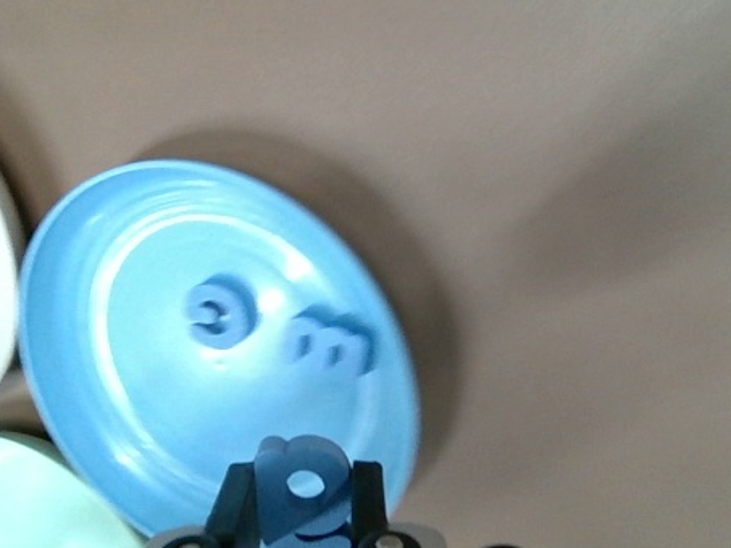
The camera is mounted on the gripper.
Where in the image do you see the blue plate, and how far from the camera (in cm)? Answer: 116,360, 31 centimetres
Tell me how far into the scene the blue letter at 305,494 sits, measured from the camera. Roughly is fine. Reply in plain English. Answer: Maybe 15 centimetres.
